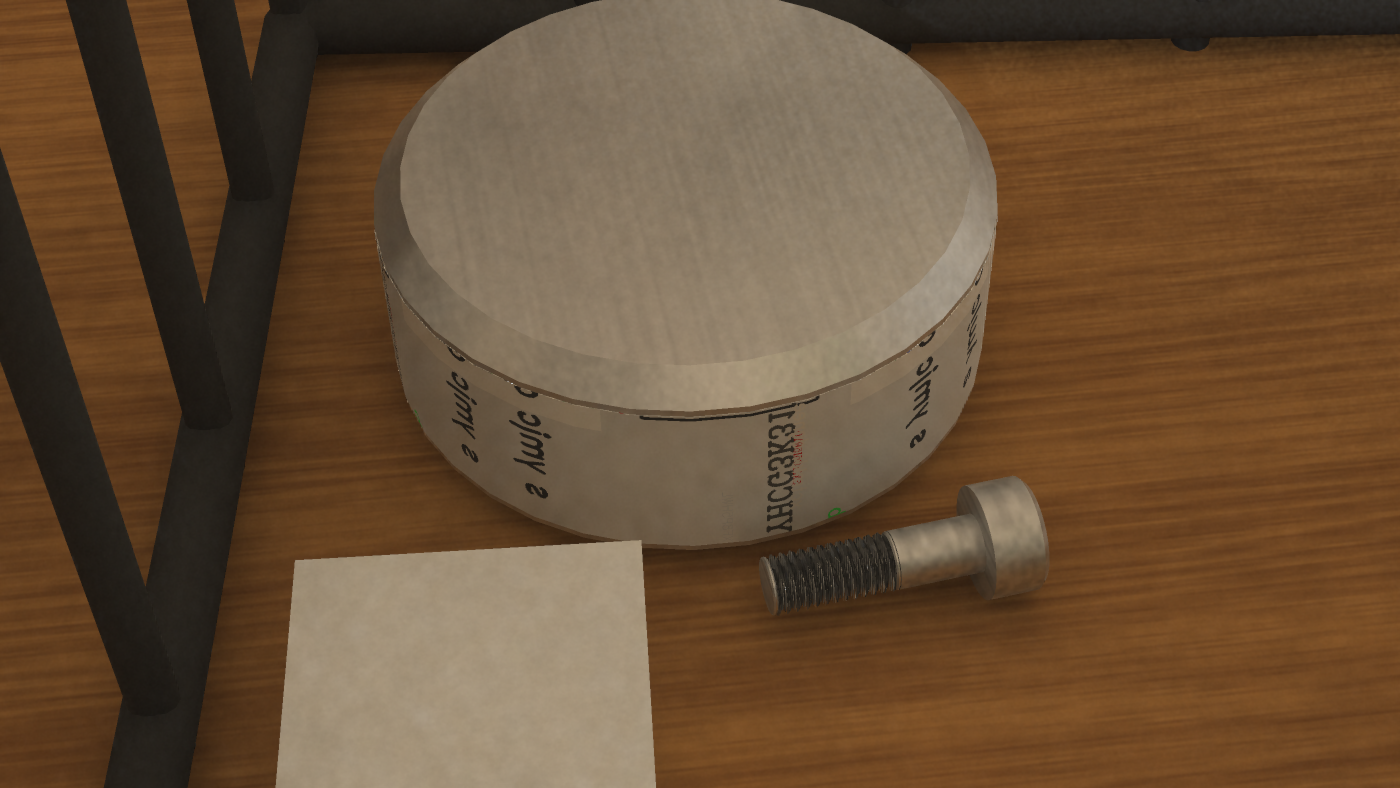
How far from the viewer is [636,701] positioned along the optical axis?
220 millimetres

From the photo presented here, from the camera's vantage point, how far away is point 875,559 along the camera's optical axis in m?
0.268

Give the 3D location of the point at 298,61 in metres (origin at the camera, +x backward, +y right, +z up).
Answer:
(-0.341, -0.065, 0.054)

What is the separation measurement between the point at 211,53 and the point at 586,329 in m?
0.075

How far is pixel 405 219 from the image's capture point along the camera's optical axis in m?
0.277

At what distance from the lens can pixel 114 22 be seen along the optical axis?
23.6 centimetres

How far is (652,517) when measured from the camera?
273 millimetres

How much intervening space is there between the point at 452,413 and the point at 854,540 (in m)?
0.056

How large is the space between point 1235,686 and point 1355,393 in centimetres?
5.7

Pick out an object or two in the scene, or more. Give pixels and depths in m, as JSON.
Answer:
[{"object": "bolt", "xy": [924, 553], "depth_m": 0.269}]

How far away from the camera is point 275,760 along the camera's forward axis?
10.28 inches

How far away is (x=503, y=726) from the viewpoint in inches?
8.58

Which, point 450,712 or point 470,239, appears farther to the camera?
point 470,239

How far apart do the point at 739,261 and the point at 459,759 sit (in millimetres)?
83

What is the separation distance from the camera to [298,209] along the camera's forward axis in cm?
33.1

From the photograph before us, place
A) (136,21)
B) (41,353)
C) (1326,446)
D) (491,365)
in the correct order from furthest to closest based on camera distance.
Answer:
1. (136,21)
2. (1326,446)
3. (491,365)
4. (41,353)

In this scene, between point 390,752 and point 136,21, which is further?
point 136,21

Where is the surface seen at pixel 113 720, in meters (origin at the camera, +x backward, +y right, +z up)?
(-0.265, -0.074, -0.041)
